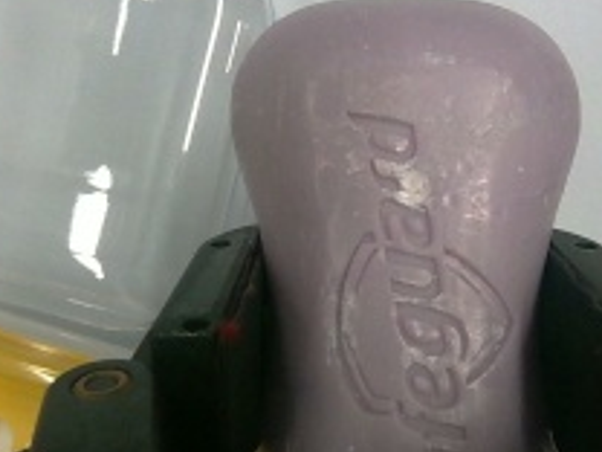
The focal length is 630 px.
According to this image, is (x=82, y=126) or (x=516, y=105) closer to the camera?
(x=516, y=105)

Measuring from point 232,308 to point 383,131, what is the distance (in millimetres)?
31

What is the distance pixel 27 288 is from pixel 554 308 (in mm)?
136

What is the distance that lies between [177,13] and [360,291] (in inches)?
4.56

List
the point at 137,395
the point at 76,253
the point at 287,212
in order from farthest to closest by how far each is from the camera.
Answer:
the point at 76,253 → the point at 287,212 → the point at 137,395

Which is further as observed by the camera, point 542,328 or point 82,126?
point 82,126

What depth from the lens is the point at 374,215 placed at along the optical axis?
3.35 inches

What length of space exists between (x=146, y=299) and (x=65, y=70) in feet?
0.211

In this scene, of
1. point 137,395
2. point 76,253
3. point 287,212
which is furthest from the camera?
point 76,253

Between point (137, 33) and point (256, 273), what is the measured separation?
0.104 meters

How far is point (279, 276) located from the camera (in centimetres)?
9.1

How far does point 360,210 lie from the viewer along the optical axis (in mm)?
85

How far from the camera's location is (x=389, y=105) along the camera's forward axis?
0.284ft

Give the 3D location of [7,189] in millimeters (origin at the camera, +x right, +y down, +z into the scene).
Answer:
(-78, -9, 171)

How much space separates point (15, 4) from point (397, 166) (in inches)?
5.32

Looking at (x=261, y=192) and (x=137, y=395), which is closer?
(x=137, y=395)

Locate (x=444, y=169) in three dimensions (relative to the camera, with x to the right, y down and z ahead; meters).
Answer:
(0.020, -0.008, 0.085)

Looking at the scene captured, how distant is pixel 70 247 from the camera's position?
169 mm

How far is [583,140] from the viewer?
16.0cm

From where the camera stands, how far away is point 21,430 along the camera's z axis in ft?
0.522

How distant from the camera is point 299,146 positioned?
0.292 feet

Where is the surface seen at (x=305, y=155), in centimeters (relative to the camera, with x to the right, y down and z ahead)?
(0.1, -1.0, 8.8)

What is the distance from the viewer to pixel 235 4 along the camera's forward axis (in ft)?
0.555
